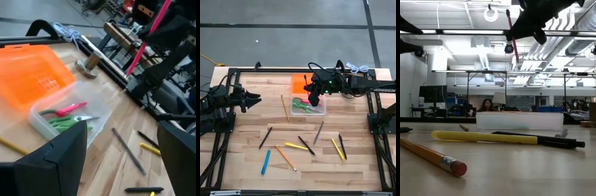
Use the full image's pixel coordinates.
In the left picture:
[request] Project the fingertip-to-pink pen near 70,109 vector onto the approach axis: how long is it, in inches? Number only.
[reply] 11.4
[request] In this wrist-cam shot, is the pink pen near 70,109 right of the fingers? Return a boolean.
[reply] false
